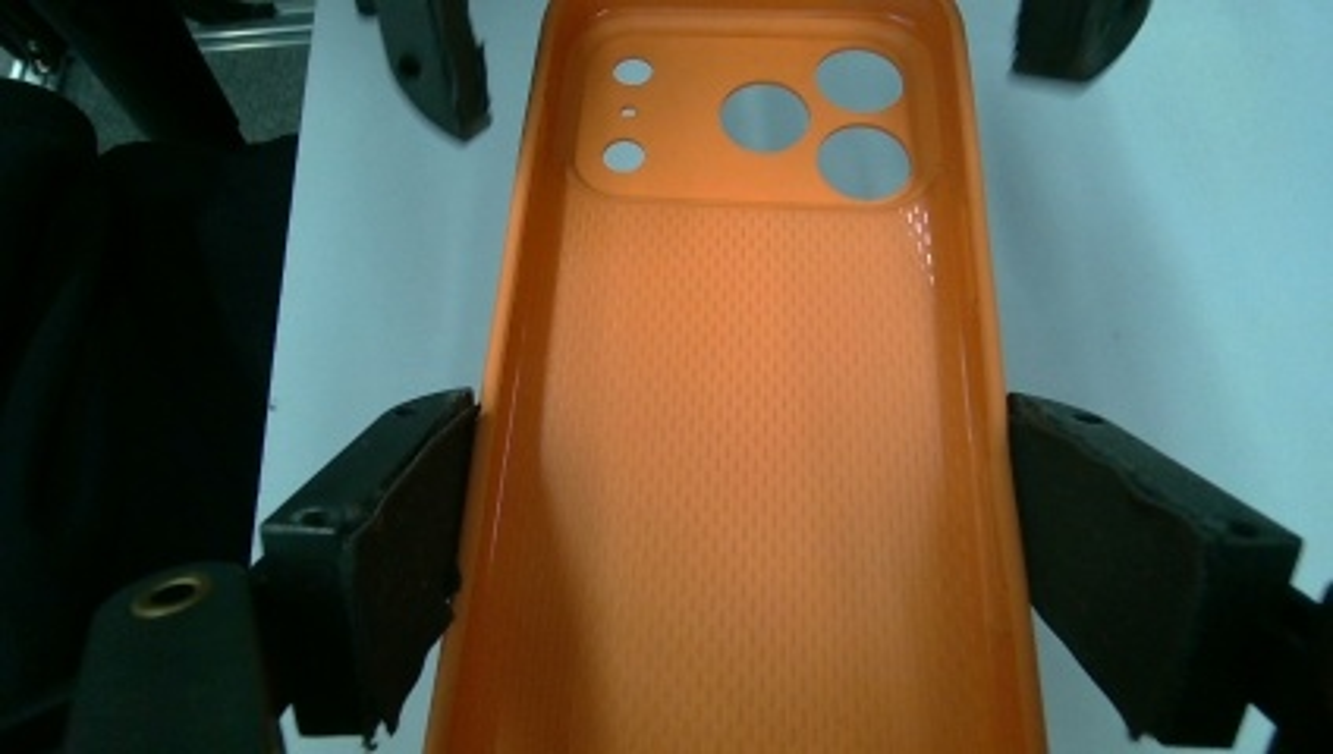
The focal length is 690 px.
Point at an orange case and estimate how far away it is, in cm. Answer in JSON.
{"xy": [746, 592], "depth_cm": 8.5}
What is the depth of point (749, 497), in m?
0.09
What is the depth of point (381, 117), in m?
0.24
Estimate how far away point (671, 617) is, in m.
0.08
